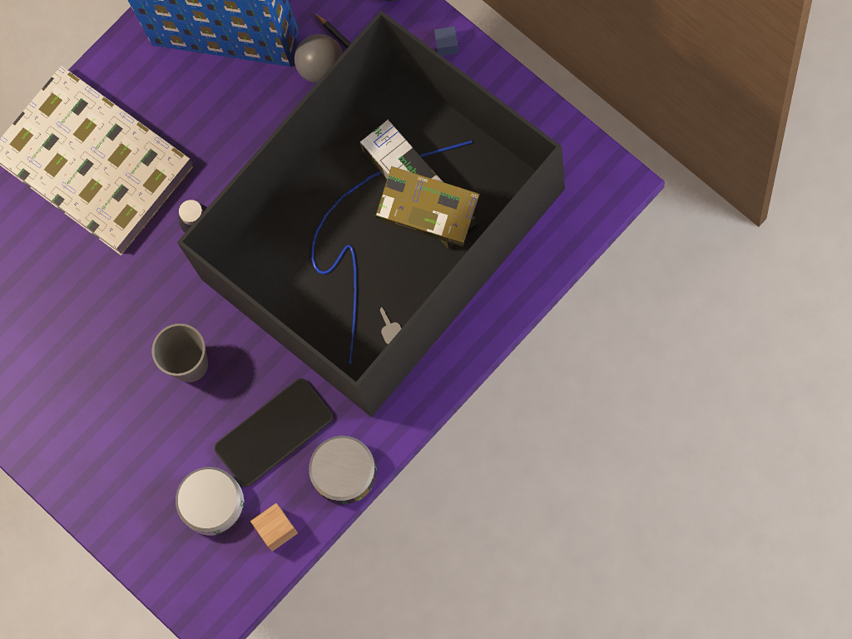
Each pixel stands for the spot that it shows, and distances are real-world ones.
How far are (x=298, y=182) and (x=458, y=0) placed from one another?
99.7 centimetres

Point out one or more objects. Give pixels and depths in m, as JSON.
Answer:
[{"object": "can", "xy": [343, 469], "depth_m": 2.816}, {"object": "block", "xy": [274, 527], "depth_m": 2.798}]

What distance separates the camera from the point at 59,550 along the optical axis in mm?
3655

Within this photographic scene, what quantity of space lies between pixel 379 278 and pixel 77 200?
42.1cm

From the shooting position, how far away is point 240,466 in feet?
9.370

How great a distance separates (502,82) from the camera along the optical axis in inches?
117.05

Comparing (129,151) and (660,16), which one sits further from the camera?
(660,16)

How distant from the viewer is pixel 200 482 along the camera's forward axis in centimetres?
282.7

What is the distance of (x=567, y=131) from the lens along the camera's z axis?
2.947 m

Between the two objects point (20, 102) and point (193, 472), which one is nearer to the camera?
point (193, 472)

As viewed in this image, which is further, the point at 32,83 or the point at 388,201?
the point at 32,83

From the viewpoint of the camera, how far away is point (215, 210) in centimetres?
279.7

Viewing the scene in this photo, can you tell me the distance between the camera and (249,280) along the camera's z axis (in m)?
2.927

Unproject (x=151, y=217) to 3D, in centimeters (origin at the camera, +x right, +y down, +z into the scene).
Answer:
(-37.0, -13.8, 296.4)

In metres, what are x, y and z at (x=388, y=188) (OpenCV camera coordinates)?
(-0.047, -0.167, 2.798)

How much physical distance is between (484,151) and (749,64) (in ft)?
1.430

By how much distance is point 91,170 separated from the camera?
9.701 feet

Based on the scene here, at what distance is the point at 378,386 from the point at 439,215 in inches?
9.07
